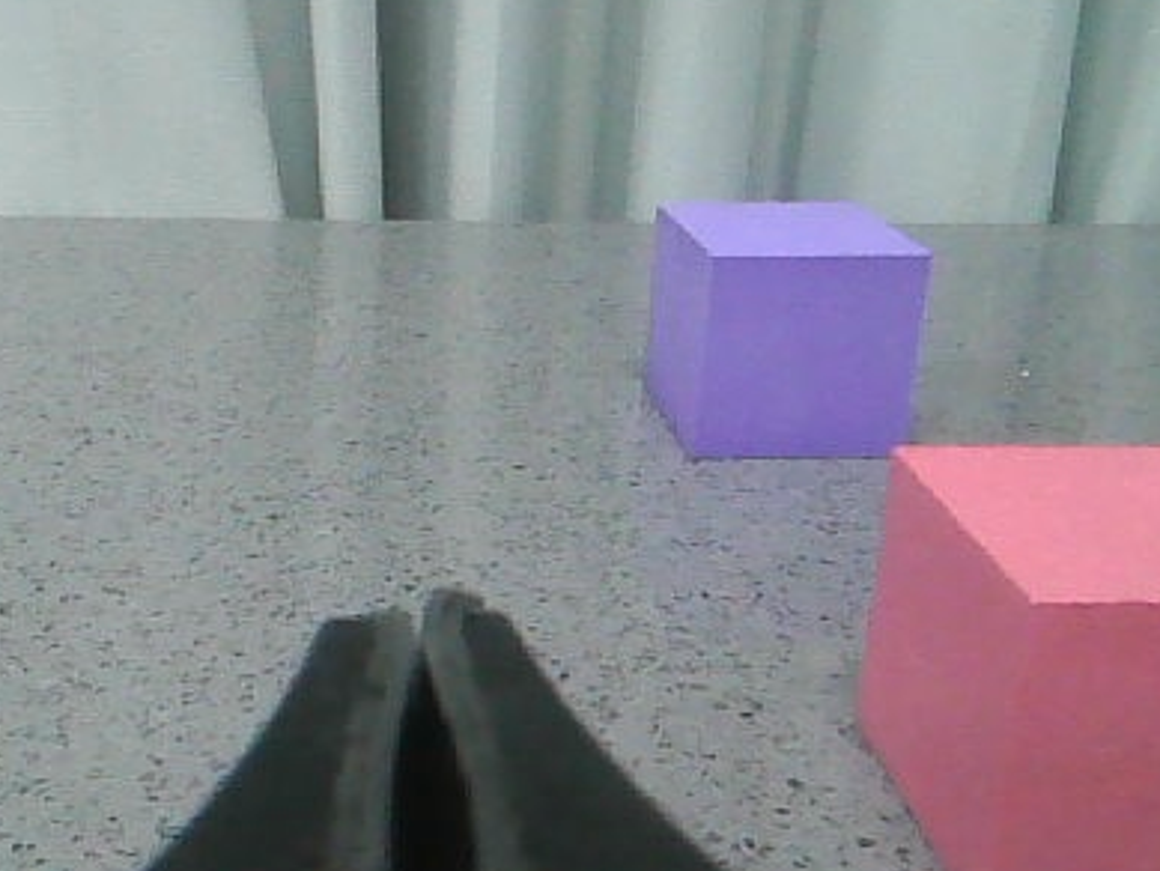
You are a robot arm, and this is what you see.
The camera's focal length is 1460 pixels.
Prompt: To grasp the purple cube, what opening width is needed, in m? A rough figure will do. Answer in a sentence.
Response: My estimate is 0.08 m.

